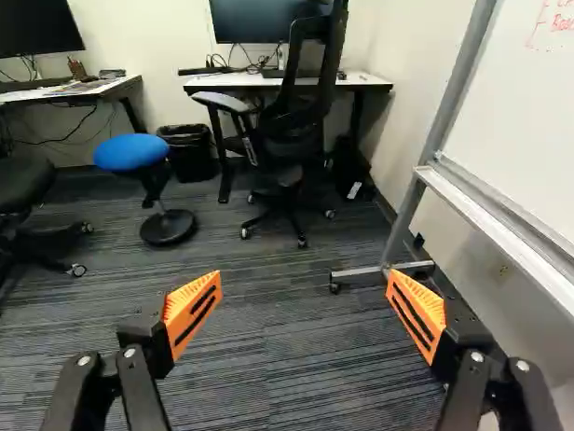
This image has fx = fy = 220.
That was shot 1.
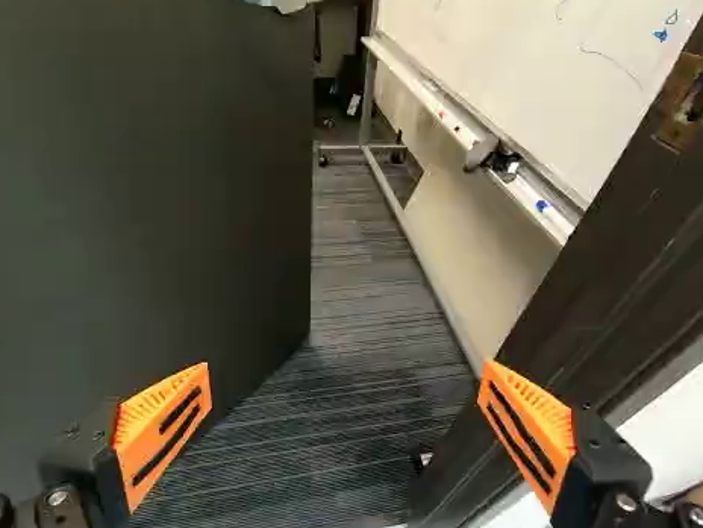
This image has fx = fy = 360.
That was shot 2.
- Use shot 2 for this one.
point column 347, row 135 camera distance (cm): 265.8
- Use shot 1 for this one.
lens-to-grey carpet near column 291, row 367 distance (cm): 83.9
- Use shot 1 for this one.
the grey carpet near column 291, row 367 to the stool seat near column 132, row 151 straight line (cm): 113.7
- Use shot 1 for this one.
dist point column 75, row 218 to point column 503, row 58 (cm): 227.3
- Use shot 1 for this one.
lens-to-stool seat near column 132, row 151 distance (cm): 103.0
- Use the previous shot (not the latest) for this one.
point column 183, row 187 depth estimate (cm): 191.1
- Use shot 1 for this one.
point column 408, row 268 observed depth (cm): 107.8
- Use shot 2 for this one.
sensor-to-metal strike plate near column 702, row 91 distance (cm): 26.7
